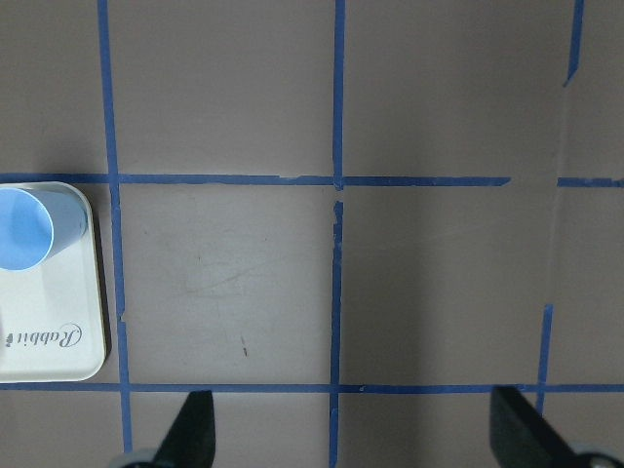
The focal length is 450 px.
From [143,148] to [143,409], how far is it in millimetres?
300

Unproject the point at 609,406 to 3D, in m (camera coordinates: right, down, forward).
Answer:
(0.350, 0.202, 0.533)

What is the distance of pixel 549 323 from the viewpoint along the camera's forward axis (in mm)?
516

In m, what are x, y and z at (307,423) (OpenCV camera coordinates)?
(-0.008, 0.221, 0.533)

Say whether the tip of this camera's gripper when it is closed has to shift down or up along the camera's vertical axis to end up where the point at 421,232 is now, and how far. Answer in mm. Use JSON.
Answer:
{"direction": "up", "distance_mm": 61}

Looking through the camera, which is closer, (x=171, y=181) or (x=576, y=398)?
(x=171, y=181)

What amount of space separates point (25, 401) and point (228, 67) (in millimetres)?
447

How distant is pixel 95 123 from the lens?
0.478 m

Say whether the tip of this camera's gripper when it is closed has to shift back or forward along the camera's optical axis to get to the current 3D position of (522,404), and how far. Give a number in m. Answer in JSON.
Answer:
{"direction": "back", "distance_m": 0.029}

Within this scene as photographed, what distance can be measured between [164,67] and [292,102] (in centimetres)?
13.7

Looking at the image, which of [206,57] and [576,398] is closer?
[206,57]

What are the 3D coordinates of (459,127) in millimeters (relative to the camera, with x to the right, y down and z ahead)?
(154, -116, 481)

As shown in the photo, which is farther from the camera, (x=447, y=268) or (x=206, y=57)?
(x=447, y=268)

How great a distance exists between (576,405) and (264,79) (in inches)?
20.33

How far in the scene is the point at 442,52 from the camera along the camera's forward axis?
18.47 inches

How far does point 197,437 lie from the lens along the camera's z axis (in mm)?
125

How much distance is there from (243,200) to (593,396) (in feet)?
1.534

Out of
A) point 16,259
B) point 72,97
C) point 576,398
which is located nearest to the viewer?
point 16,259

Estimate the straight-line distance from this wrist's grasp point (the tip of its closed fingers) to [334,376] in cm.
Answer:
37.9

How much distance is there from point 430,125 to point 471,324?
228mm

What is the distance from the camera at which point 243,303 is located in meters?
0.510

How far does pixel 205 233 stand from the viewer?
1.631ft

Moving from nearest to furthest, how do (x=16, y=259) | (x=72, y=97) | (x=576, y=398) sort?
(x=16, y=259) → (x=72, y=97) → (x=576, y=398)

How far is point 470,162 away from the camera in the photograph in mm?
487

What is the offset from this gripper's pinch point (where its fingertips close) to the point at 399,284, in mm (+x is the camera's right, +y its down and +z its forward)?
(82, -3, 347)

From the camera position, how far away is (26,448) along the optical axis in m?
0.535

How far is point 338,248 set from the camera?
50.1 centimetres
